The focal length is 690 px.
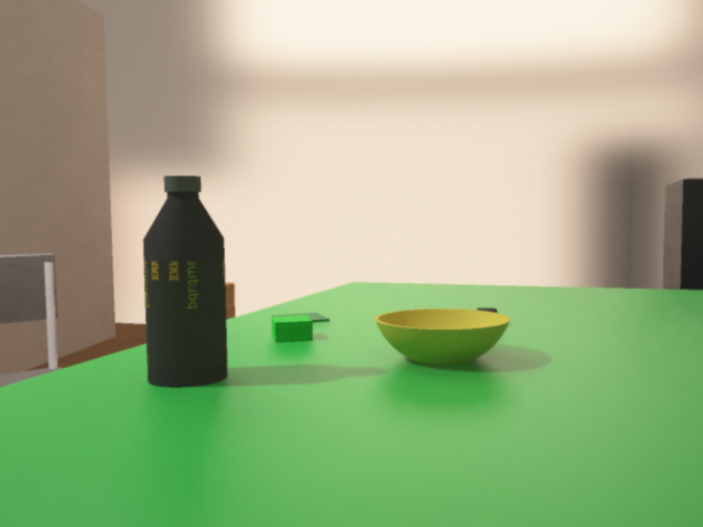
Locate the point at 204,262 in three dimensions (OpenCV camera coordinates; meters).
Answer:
(-0.119, 0.000, 0.567)

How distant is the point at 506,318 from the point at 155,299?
12.50 inches

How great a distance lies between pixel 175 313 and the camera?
0.56 metres

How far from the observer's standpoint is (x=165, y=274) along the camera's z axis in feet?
1.84

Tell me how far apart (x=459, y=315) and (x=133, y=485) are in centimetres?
41.8

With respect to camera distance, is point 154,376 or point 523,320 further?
point 523,320

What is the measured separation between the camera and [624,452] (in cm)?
39.8

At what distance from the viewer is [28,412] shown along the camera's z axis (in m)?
0.51

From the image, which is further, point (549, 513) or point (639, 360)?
point (639, 360)

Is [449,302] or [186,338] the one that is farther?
[449,302]

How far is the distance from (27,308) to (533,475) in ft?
7.52

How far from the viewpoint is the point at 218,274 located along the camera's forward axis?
579mm

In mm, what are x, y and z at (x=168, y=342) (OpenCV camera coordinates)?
(-147, 64, 565)

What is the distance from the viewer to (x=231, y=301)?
2.25m

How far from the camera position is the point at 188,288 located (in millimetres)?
562

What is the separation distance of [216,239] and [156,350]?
0.10 metres

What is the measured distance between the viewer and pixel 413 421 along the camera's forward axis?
464 millimetres
